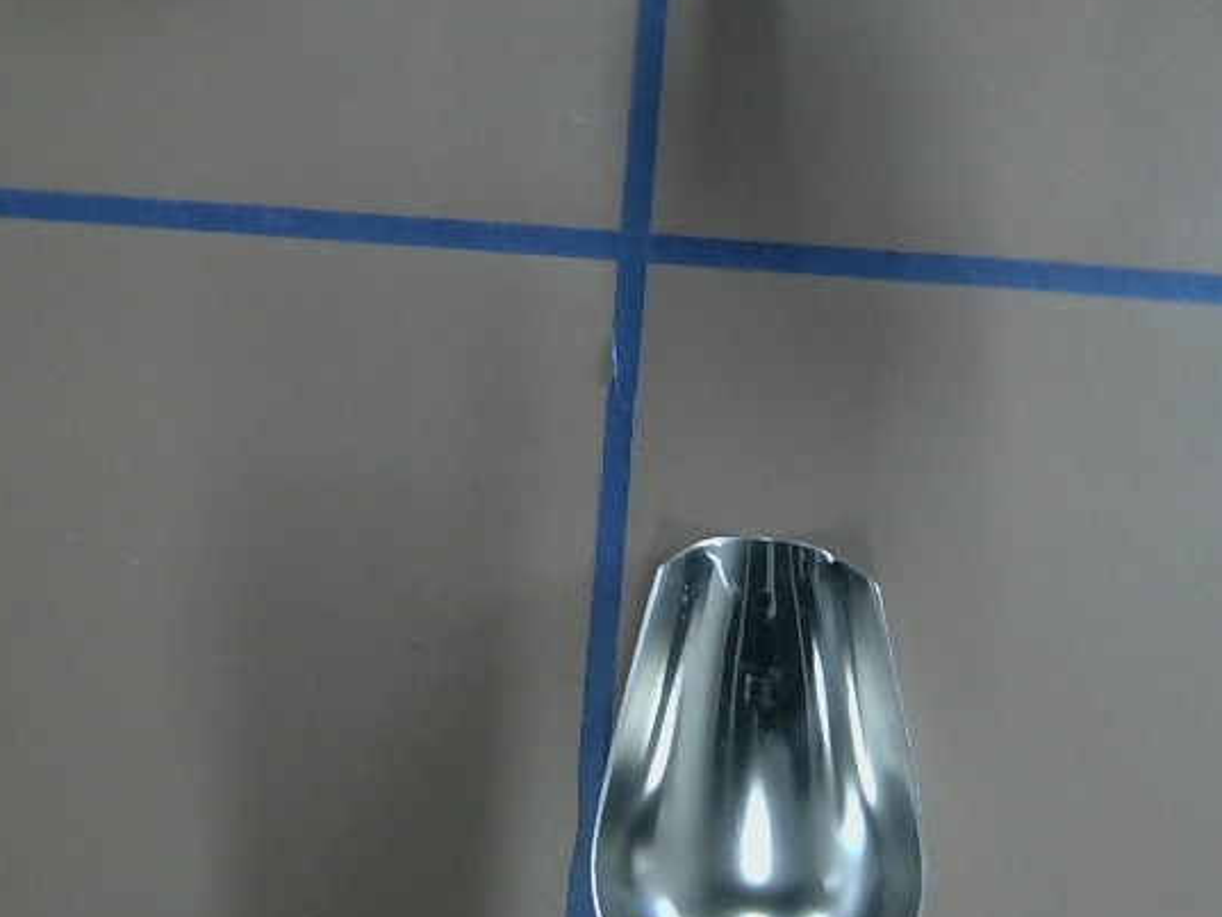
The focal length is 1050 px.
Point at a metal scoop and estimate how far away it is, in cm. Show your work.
Position in the image: (758, 863)
Edge pixels: (599, 805), (918, 805)
Size in the image = 918 - 599 = 319 px
Real size ≈ 10.0 cm
Depth = focal length · real size / size in the image = 1050 · 10.0 / 319 = 32.9 cm
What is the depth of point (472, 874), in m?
0.35
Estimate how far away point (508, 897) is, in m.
0.35
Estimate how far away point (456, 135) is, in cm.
35.9
